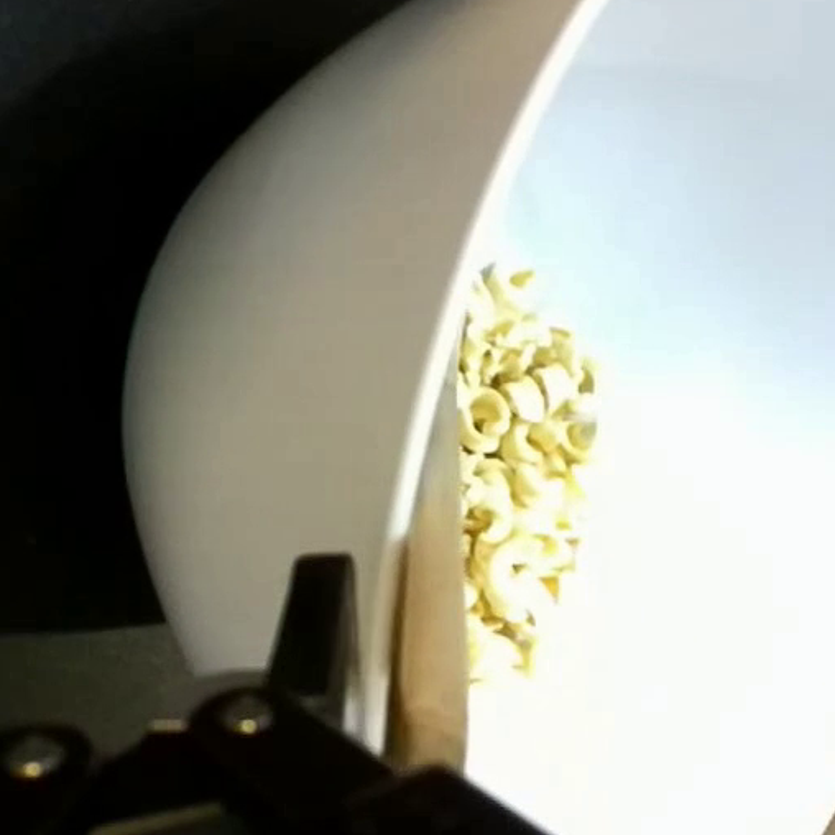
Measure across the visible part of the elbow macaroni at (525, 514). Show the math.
Physical span: about 13.6 cm
Opposite edges: (525, 272), (525, 676)
Apparent span = 676 - 272 = 404 px
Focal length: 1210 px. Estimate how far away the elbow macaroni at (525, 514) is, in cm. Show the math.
Depth = focal length * physical span / apparent span = 1210 * 13.6 / 404 = 40.7 cm
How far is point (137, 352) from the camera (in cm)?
27.2
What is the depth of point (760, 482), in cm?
41.1
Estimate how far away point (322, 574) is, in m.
0.148
